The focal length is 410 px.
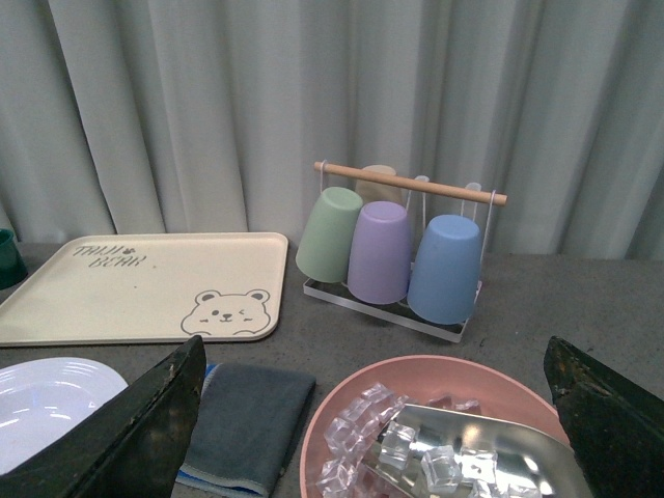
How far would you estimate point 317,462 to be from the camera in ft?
0.974

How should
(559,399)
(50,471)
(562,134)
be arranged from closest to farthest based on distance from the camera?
(50,471)
(559,399)
(562,134)

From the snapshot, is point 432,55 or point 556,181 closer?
point 432,55

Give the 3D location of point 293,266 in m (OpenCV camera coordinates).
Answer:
(-0.064, 0.020, 0.671)

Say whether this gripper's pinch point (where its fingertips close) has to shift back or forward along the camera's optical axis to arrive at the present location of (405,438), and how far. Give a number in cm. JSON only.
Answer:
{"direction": "forward", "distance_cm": 20.5}

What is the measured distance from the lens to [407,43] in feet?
1.829

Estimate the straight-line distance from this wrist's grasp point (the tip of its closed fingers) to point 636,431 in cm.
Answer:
5.5

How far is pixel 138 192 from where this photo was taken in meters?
0.675

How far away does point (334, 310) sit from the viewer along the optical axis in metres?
0.571

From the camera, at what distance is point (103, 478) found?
0.208 feet

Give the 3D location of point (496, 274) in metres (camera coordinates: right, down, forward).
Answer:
(0.260, 0.032, 0.653)

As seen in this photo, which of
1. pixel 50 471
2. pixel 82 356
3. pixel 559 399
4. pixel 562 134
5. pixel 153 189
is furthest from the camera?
pixel 153 189

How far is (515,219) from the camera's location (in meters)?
0.718

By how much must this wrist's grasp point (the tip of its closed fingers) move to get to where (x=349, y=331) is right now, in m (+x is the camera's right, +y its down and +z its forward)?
(0.014, 0.077, 0.434)

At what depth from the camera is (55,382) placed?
438 mm

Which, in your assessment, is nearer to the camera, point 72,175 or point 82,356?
point 82,356

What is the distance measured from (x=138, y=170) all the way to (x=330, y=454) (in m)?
0.542

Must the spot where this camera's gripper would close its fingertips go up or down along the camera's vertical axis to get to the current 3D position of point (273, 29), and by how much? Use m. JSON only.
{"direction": "up", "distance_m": 0.324}

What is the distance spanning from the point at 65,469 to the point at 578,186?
0.765 metres

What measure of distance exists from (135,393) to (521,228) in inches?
29.29

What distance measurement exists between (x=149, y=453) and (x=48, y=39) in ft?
2.251

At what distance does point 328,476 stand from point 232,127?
51.1 centimetres

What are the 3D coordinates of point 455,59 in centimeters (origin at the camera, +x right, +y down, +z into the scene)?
(18.1, -28.5, 60.2)

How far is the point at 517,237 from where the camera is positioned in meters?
0.730

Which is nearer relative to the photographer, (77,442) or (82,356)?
(77,442)

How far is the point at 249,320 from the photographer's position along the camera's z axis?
1.794 ft

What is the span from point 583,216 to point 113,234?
2.698 ft
